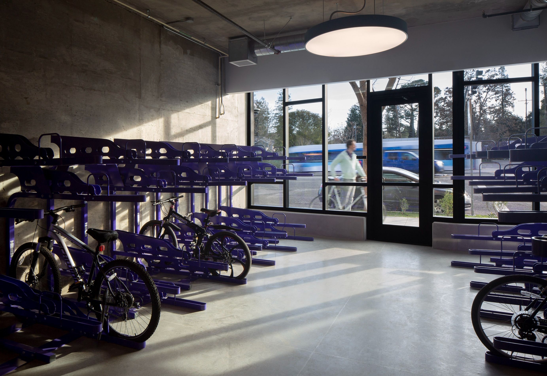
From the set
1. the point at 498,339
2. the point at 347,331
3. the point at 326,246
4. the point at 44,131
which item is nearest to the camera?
the point at 498,339

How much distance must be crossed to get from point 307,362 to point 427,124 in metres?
4.98

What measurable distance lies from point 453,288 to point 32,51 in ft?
17.0

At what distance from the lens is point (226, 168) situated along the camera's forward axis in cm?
482

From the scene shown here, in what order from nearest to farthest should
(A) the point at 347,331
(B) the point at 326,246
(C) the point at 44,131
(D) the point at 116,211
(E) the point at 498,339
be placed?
(E) the point at 498,339 → (A) the point at 347,331 → (C) the point at 44,131 → (D) the point at 116,211 → (B) the point at 326,246

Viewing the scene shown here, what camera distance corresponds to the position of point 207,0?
5.02m

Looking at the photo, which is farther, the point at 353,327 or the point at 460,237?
the point at 460,237

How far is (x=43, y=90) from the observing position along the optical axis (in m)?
4.06

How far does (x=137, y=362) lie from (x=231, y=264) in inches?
73.4

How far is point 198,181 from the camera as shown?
4.62 meters

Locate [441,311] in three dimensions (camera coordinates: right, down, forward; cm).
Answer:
(159, 117, 362)

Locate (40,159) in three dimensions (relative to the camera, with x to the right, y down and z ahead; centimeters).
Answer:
(-202, -25, 330)

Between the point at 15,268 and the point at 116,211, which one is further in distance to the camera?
the point at 116,211

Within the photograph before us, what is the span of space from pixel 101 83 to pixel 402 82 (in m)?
4.79

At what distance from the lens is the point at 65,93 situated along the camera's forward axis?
4293mm

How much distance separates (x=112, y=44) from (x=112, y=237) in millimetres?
3076

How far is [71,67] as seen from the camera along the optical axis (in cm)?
436

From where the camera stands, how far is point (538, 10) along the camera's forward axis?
4996 mm

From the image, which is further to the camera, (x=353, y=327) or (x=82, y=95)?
(x=82, y=95)

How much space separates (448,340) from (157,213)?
385 cm

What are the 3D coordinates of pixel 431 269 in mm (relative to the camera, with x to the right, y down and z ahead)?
(2109, 1082, 5086)

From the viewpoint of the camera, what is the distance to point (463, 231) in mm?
6066

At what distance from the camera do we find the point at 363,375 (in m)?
2.52
